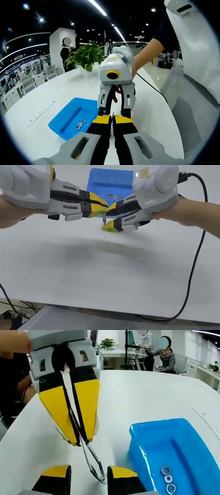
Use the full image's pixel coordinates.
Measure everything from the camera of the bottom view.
farther from lens, the surface at column 92, row 391 or the surface at column 170, row 353 = surface at column 170, row 353
3D distance between the surface at column 99, row 470 and the surface at column 170, row 353 (cm) = 199.9
the surface at column 10, row 486 distance from lens (cm) = 9.5
